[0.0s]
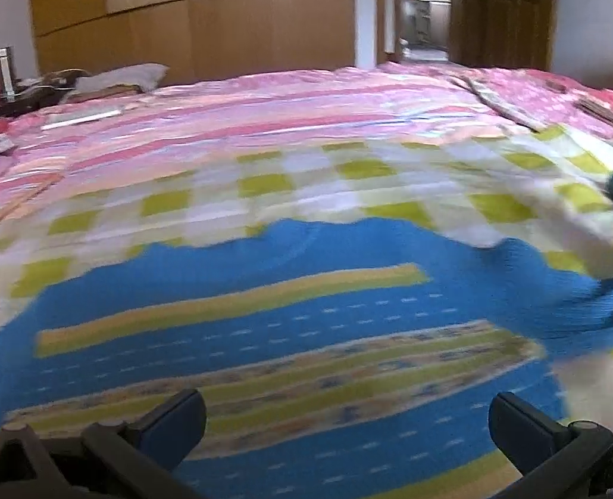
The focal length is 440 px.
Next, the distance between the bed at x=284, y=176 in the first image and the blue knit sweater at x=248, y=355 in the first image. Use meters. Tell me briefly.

Close to 0.274 m.

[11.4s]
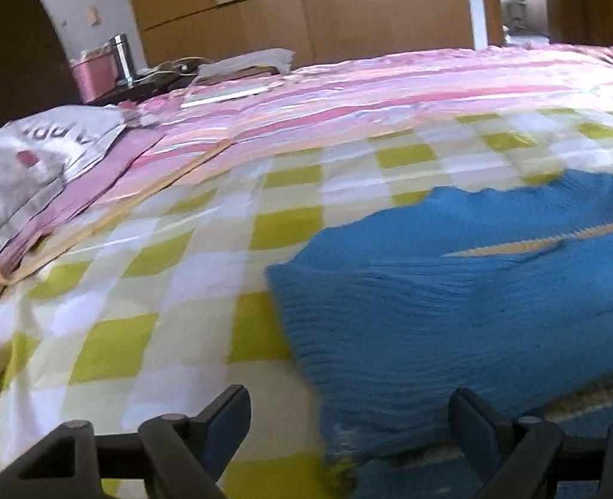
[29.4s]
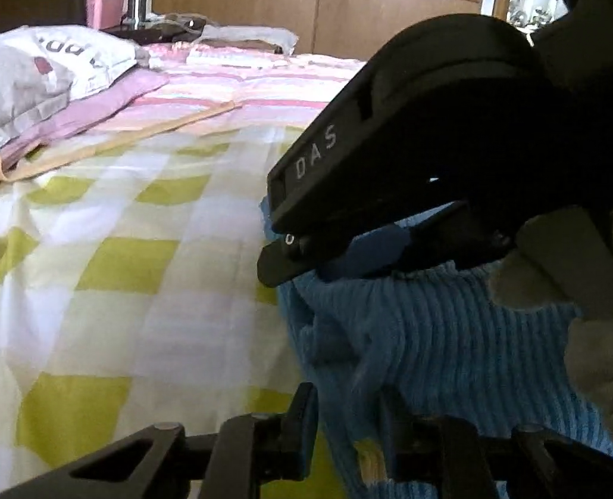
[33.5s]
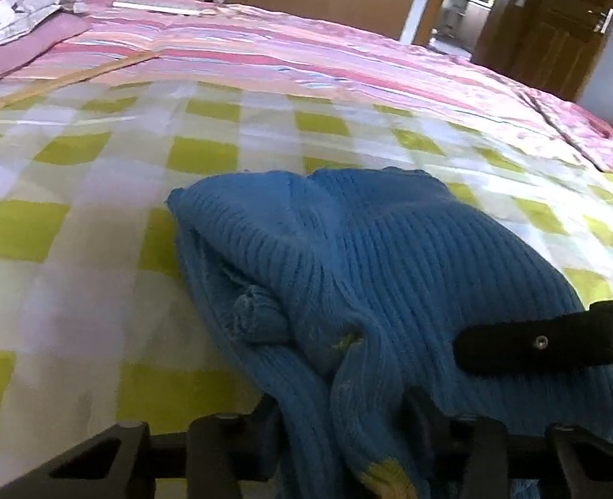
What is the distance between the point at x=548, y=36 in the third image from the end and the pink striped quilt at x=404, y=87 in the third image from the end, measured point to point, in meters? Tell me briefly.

Around 4.095 m.

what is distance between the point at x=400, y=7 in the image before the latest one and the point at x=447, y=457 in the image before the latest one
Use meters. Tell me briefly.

Looks like 2.296 m.

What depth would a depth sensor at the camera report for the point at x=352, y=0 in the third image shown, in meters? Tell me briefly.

Around 1.941 m.

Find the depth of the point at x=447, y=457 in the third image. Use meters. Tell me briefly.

0.076 m or so.

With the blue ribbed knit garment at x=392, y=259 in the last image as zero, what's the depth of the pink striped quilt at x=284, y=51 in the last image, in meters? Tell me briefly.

I'd say 0.548 m.

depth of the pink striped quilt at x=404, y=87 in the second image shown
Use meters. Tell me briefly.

Roughly 0.732 m.

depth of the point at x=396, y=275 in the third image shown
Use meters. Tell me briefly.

About 0.183 m.

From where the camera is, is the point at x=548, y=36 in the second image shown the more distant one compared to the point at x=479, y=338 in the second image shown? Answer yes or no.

Yes

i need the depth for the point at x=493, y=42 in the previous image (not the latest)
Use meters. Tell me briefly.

Its depth is about 0.072 m.

